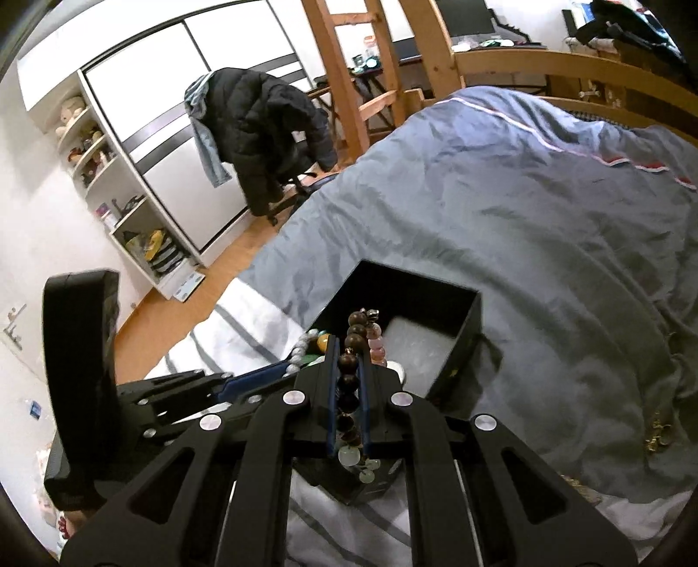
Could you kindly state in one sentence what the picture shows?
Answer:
The picture shows a black gripper holding a string of dark beads over an open black box on a bed.
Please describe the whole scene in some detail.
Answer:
A black gripper holds a strand of dark beads above an open black box containing other beaded items, which rests on grey and striped bedding. In the background, a dark jacket hangs over a chair in front of a white wardrobe with dark stripes. Open shelves holding soft toys and other items stand beside the wardrobe, and part of a wooden frame is visible beyond the bed.
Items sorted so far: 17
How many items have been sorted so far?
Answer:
17 items
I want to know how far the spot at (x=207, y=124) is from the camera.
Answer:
106.2 cm
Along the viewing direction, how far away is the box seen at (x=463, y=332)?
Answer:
16.9 cm
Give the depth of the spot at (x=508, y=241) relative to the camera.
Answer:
25.5 cm
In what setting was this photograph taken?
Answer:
The photograph was taken in what appears to be a bedroom.
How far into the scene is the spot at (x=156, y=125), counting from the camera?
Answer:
127.6 cm
